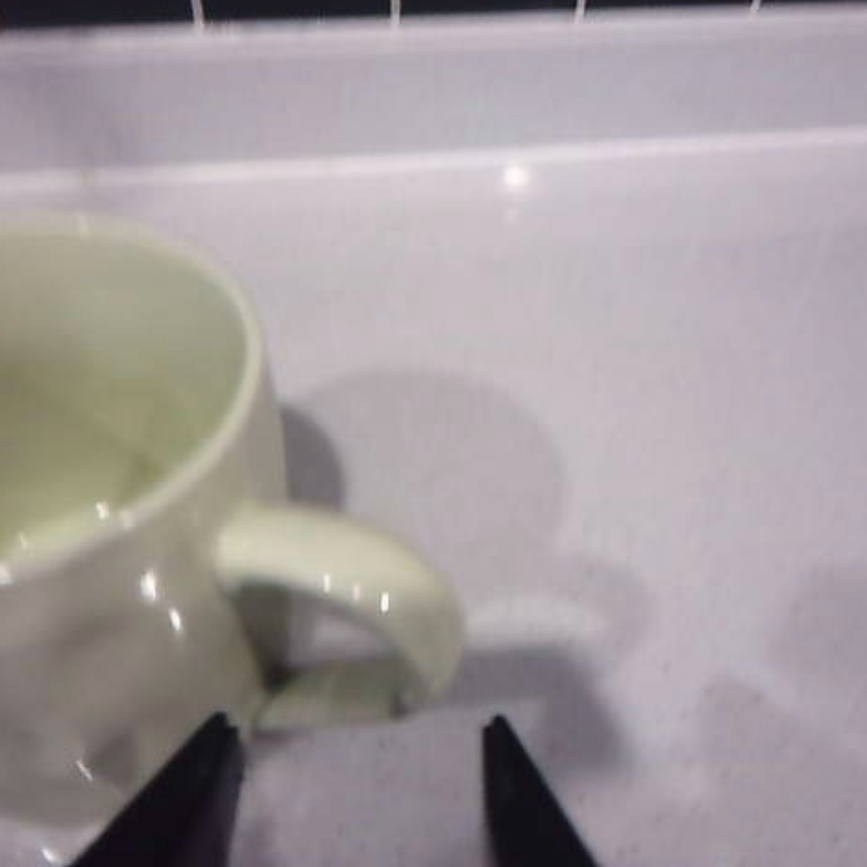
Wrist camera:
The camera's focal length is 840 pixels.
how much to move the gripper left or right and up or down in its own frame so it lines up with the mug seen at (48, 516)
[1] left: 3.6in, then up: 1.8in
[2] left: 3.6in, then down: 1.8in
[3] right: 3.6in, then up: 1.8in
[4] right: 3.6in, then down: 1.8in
2

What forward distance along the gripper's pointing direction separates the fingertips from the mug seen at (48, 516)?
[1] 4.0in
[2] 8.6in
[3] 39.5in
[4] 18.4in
1

